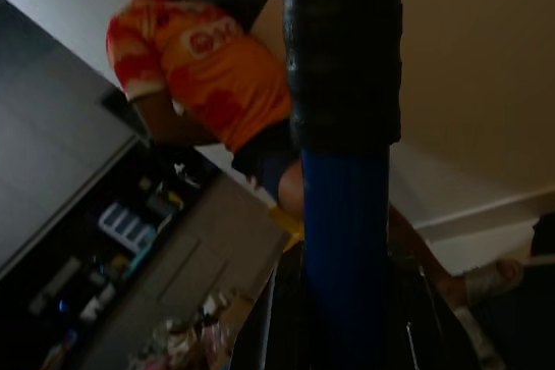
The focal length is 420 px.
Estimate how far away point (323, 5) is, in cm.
6.7
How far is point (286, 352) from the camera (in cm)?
6.7
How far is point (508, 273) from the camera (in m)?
1.133
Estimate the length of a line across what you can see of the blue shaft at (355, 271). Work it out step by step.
Real size ≈ 1.5 cm
Edges: (306, 271), (386, 271)
Size in pixels = 386 - 306 = 80 px
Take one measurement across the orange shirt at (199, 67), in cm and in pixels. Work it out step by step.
Real size ≈ 27.2 cm
Edges: (181, 105), (226, 15)
Size in pixels = √((226 - 181)² + (105 - 15)²) = 101 px
